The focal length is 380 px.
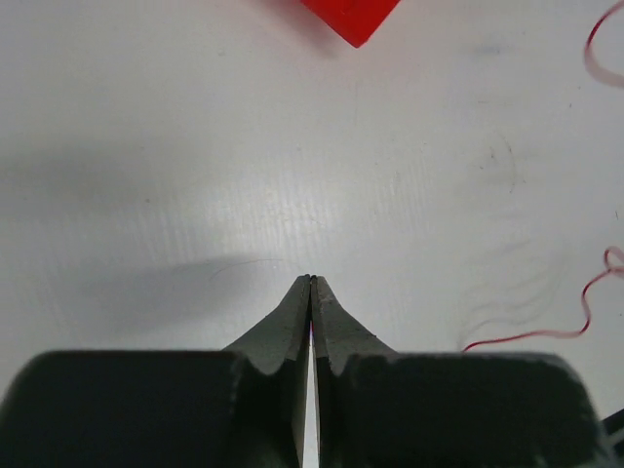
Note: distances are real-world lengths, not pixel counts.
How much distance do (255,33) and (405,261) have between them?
0.509ft

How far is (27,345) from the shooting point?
171 millimetres

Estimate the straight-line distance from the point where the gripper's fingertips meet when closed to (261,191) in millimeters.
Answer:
75

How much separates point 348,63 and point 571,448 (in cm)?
22.3

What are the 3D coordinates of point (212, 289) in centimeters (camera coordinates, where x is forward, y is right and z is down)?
(19.8, -5.3, 2.5)

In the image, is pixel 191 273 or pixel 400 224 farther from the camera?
pixel 400 224

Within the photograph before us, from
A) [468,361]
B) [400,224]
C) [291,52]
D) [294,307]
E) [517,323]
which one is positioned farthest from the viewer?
[517,323]

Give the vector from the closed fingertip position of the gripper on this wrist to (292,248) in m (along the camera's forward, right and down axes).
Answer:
(0.063, -0.011, -0.013)

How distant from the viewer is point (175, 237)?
19.0cm

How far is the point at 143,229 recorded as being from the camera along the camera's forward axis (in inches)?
7.29

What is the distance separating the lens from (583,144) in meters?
0.291

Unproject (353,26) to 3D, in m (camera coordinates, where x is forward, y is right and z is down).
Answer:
(0.184, 0.019, -0.104)

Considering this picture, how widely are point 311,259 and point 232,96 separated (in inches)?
3.81

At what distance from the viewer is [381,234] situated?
0.232 meters

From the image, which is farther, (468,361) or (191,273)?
(191,273)

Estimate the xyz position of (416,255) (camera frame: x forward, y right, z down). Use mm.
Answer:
(242, 65, 10)

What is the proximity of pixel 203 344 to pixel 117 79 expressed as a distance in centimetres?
13.6

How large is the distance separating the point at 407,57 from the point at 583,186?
17.8cm

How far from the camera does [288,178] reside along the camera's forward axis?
0.209m

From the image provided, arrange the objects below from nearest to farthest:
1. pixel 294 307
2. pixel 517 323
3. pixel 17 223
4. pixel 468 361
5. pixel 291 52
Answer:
pixel 468 361, pixel 294 307, pixel 17 223, pixel 291 52, pixel 517 323

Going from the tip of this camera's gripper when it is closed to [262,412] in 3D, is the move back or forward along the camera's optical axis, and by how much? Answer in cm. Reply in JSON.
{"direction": "back", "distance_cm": 10.3}

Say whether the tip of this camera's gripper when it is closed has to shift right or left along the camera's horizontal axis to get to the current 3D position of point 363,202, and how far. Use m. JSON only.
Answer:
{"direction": "right", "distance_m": 0.031}

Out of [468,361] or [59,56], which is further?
[59,56]

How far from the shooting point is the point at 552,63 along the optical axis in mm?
275

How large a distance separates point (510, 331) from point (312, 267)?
6.39 inches

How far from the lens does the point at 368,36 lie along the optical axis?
18.7cm

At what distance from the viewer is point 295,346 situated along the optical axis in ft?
0.268
